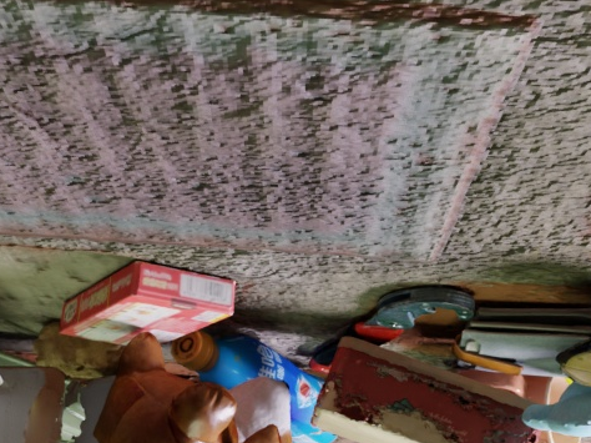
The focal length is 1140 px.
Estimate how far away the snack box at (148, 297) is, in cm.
81.8
